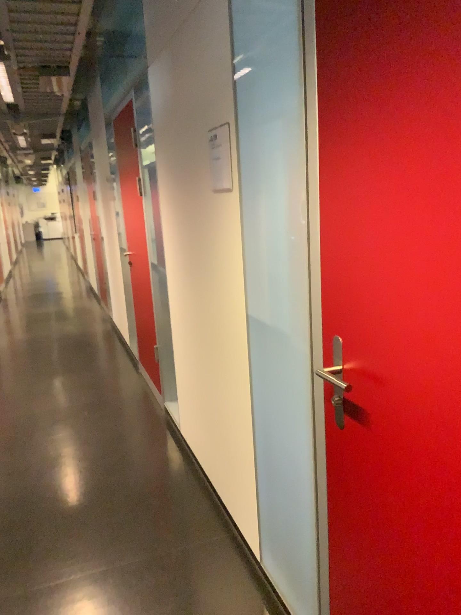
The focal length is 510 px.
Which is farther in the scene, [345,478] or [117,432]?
[117,432]

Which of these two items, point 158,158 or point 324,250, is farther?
point 158,158

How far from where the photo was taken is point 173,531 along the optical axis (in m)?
2.31

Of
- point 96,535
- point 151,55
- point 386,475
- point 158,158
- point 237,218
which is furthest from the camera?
point 158,158

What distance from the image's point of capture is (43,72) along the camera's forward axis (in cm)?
313

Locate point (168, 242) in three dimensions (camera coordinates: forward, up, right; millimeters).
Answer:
(2824, 319, -337)

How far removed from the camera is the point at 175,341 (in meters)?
3.02

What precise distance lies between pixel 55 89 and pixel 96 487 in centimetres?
252

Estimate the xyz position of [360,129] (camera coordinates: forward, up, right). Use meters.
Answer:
(1.02, 0.34, 0.26)

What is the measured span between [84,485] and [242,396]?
1.29 m

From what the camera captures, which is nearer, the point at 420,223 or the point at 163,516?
the point at 420,223

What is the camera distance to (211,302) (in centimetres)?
220

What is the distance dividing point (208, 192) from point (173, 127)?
1.99 feet

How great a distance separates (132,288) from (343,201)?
3401mm

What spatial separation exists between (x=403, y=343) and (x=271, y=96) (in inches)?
30.9

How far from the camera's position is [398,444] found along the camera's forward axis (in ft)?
3.39

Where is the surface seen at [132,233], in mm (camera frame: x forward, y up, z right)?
(3949, 520, -748)

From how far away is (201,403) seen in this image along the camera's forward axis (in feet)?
8.38

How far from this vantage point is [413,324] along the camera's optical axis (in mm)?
945

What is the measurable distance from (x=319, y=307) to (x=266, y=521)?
0.99m

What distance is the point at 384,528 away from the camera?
44.2 inches

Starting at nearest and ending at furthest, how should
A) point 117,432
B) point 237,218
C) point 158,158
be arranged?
point 237,218
point 158,158
point 117,432

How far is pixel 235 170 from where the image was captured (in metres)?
1.71
